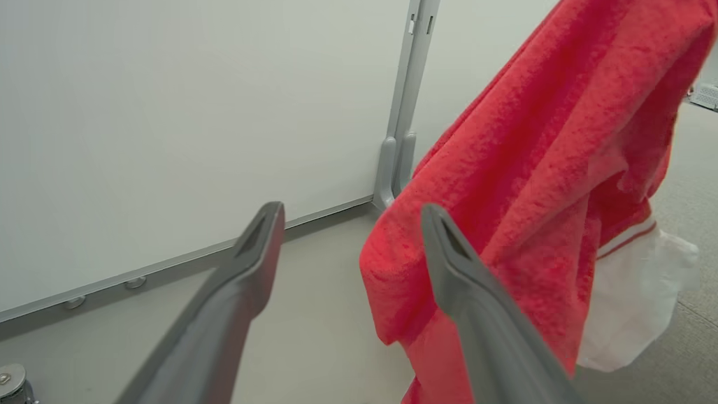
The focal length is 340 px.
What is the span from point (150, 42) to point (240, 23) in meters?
0.127

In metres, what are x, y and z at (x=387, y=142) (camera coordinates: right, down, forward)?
(0.068, -0.142, 0.806)

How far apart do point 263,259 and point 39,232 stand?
57.4cm

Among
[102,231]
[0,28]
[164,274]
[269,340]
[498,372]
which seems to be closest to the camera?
[498,372]

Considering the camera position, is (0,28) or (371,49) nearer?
(0,28)

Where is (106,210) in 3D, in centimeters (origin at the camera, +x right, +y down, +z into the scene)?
(-39.0, 1.4, 49.9)

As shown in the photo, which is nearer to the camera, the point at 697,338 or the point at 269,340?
the point at 697,338

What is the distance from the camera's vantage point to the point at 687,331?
1.107 feet

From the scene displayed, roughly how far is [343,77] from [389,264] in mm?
514

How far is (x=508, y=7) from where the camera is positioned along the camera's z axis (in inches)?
32.83

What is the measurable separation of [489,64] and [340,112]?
0.474 metres

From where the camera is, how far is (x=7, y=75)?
1.145ft

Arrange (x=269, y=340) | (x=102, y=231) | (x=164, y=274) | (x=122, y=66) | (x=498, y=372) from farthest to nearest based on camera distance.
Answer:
(x=164, y=274) → (x=269, y=340) → (x=102, y=231) → (x=122, y=66) → (x=498, y=372)

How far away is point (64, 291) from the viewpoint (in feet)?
1.710

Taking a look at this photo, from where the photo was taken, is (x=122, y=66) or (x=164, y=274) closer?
(x=122, y=66)

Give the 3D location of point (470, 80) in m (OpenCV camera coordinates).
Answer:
(0.292, -0.318, 0.894)

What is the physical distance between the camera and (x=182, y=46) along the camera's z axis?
0.451 metres

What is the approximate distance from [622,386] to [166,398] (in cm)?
48.3

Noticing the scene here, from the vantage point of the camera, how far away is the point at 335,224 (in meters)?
0.894

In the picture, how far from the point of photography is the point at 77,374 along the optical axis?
0.497 meters

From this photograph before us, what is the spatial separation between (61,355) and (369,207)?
0.732m

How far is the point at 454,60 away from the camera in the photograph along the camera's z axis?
0.817m

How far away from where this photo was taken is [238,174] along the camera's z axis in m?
0.612
